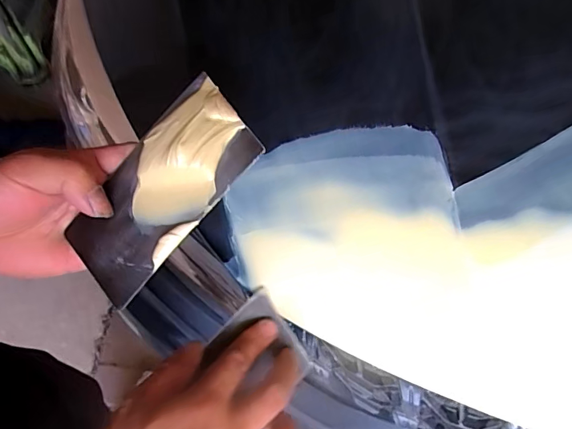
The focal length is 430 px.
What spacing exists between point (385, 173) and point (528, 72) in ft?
0.468

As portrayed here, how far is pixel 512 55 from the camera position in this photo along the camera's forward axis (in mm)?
344

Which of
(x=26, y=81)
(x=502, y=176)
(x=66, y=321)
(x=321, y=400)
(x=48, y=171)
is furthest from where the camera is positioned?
(x=26, y=81)

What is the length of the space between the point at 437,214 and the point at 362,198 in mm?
55

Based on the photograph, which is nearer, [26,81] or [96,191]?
[96,191]

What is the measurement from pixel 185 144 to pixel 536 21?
0.307 metres

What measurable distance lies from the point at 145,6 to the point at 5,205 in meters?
0.297

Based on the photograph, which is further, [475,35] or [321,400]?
[321,400]

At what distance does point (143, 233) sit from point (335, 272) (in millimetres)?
143

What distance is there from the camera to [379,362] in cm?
32.3

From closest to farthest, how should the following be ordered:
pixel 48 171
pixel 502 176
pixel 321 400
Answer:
1. pixel 48 171
2. pixel 502 176
3. pixel 321 400

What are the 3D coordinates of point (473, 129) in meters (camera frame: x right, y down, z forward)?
(0.141, -0.064, 0.324)

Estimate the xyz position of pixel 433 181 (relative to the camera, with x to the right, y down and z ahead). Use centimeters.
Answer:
(11.0, -2.5, 32.0)

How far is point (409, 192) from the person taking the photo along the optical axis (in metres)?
0.320

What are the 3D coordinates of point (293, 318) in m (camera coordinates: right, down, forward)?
(0.006, 0.079, 0.328)

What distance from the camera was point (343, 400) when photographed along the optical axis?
54.3 centimetres

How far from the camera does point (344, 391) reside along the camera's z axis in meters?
0.534

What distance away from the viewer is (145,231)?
0.847ft

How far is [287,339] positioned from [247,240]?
81 millimetres

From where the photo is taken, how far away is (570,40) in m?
0.346

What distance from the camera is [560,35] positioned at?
1.142 ft

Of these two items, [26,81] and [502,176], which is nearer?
[502,176]

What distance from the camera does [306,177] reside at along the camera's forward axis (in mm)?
325
